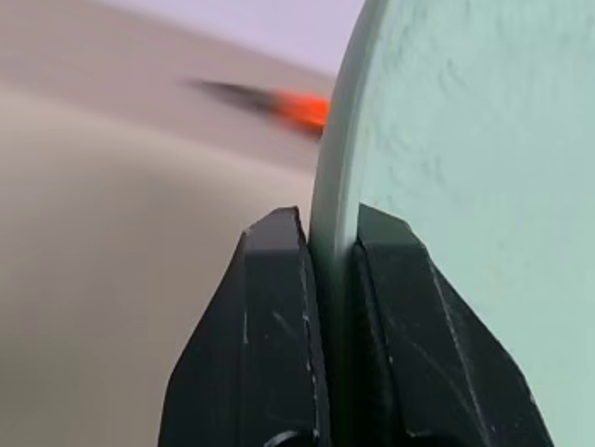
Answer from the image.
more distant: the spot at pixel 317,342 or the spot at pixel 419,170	the spot at pixel 419,170
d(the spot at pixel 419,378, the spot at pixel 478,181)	7.6 cm
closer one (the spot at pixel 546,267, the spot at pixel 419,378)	the spot at pixel 419,378
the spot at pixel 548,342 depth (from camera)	14.5 cm
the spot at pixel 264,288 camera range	7.4 cm
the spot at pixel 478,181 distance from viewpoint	13.5 cm
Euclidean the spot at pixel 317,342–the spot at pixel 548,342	9.0 cm
